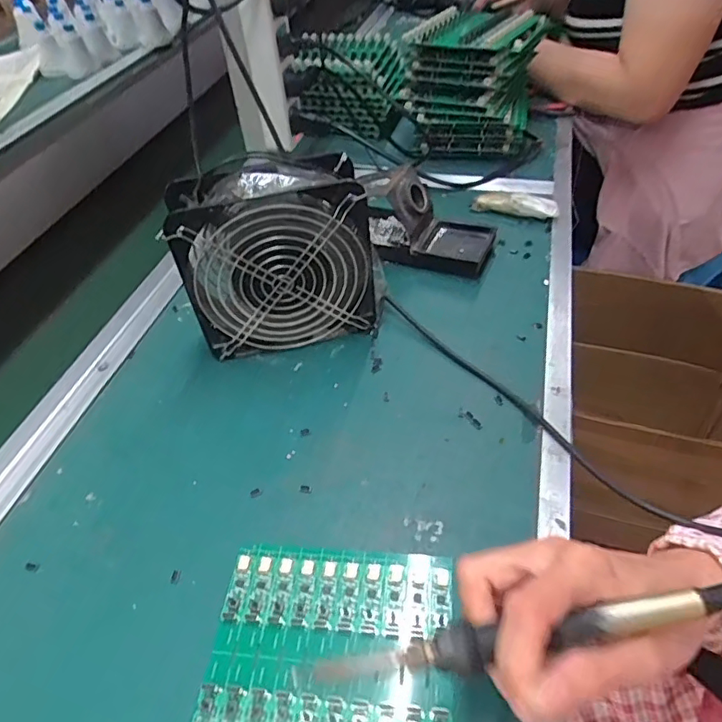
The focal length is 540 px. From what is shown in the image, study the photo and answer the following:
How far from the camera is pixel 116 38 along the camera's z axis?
3.712ft

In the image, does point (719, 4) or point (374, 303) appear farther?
point (719, 4)

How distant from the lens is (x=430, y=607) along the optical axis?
0.327m

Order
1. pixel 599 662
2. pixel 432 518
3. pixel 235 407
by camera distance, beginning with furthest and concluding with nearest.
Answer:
pixel 235 407 → pixel 432 518 → pixel 599 662

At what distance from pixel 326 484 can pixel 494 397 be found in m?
0.151

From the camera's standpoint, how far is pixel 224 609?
1.095ft

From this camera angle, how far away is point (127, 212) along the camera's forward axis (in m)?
0.631

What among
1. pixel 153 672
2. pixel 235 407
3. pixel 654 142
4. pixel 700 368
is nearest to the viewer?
pixel 153 672

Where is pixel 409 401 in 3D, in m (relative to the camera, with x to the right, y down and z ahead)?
(0.039, 0.033, 0.441)

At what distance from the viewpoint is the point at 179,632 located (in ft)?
1.085

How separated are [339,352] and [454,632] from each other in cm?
28.0

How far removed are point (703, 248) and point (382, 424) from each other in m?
0.929

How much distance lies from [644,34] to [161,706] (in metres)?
0.924

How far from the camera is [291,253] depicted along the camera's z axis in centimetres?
42.3

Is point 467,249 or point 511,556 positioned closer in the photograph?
point 511,556

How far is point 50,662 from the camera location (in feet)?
1.066

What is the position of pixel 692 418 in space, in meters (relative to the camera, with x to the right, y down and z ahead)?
(0.703, 0.122, 1.154)

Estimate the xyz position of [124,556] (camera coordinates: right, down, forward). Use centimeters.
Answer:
(-15.9, 13.2, 36.6)

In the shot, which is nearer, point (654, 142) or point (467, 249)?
point (467, 249)

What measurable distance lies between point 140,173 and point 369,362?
357mm

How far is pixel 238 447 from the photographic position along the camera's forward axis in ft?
1.379

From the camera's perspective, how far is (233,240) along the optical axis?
16.02 inches

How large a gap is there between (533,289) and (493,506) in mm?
241
